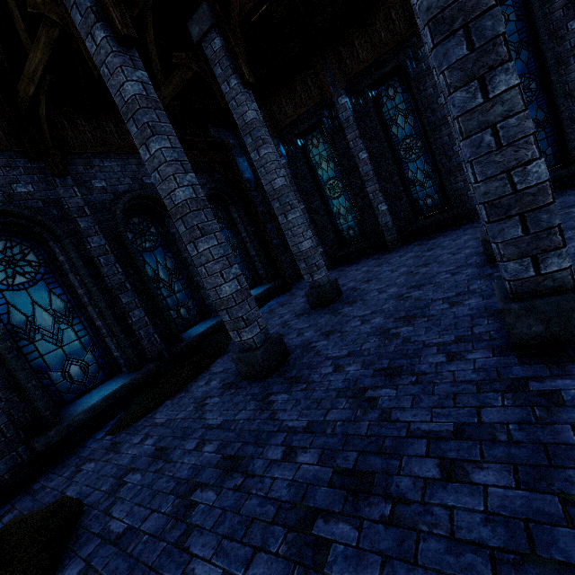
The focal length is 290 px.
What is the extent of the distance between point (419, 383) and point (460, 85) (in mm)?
2854

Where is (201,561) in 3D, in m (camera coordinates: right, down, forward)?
(-0.67, 2.13, 2.24)

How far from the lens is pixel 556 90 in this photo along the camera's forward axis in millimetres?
7559

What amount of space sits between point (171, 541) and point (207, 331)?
231 inches

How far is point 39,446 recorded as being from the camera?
193 inches

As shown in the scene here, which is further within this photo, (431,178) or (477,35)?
(431,178)

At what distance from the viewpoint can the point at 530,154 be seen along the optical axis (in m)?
2.43

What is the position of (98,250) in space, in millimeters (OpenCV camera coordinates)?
(-4425, -872, 6727)

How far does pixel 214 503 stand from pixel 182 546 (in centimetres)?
38

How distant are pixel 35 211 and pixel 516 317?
27.5ft

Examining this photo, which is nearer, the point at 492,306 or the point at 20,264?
the point at 492,306

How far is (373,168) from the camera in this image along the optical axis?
406 inches

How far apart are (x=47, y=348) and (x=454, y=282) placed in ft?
26.7

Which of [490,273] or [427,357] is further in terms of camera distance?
[490,273]

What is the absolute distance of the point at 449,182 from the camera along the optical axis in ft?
31.1

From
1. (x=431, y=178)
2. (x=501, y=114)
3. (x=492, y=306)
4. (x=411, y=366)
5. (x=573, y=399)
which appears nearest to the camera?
(x=573, y=399)

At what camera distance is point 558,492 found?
1691 millimetres

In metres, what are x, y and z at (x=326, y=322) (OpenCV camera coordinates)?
(0.85, 0.75, 6.24)

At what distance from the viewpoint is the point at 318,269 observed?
23.8 feet

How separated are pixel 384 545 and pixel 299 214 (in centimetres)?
641

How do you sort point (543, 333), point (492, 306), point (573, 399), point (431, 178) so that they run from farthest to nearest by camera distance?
point (431, 178) > point (492, 306) > point (543, 333) > point (573, 399)

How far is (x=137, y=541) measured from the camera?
8.87 ft

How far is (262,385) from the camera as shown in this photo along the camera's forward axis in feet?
15.3
